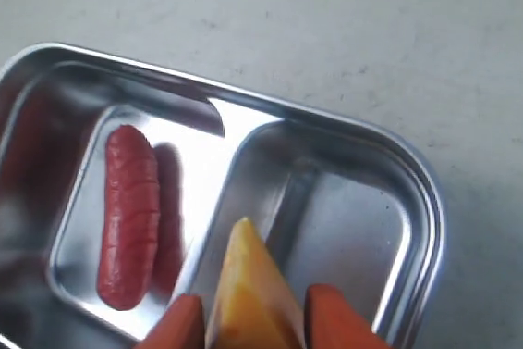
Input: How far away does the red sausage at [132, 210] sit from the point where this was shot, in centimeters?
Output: The depth is 23.5 centimeters.
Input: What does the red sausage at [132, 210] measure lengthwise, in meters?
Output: I make the red sausage at [132, 210] about 0.095 meters.
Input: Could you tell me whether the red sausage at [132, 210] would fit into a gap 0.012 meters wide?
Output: no
